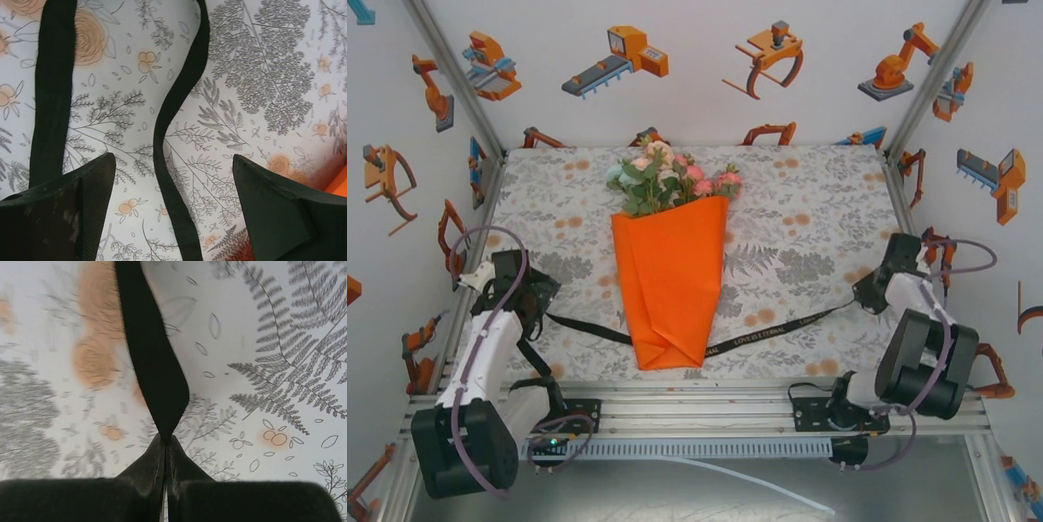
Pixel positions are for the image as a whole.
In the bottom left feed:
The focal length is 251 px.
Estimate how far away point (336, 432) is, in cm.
13.9
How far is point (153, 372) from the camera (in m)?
0.15
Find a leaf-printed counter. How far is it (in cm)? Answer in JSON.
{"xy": [321, 331], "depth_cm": 11.9}
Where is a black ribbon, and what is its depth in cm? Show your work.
Position in the image: (149, 351)
Endpoints: (129, 354), (168, 339)
Span in pixels = √((168 - 129)² + (354 - 339)²) = 42 px
True span ≈ 2.5 cm
Distance from the camera = focal length · true span / span in pixels = 251 · 2.5 / 42 = 14.9 cm
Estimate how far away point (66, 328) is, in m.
0.15
